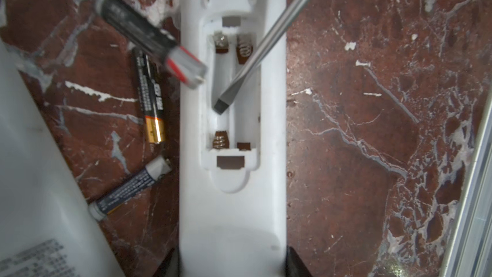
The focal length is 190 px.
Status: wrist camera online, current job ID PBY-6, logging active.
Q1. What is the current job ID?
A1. The current job ID is PBY-6.

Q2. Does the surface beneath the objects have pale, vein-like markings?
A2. Yes, the reddish-brown surface has pale veins running across it.

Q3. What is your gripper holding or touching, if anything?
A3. A long white plastic device

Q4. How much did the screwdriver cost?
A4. Can't tell from a photo

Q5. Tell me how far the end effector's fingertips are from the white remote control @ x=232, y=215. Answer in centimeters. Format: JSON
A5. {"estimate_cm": 2.8}

